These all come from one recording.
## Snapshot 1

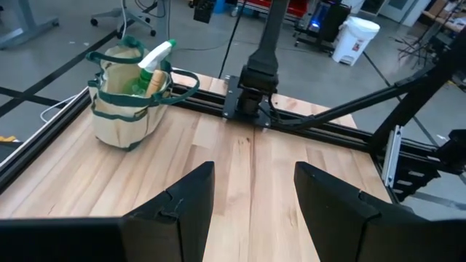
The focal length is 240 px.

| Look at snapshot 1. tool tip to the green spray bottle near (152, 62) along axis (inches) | 14.5 |
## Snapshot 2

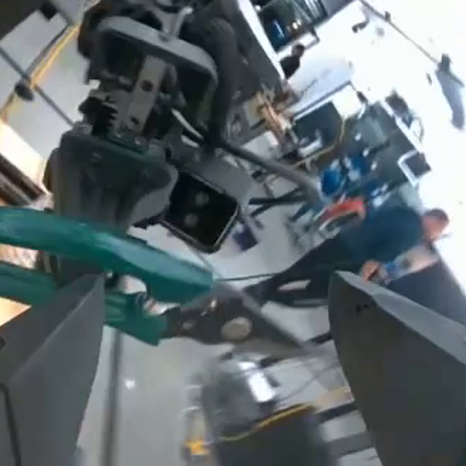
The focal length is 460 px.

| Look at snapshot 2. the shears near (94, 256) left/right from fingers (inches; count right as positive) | -1.7 |
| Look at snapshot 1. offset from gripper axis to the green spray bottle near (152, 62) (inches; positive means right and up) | -6.6, 1.2 |
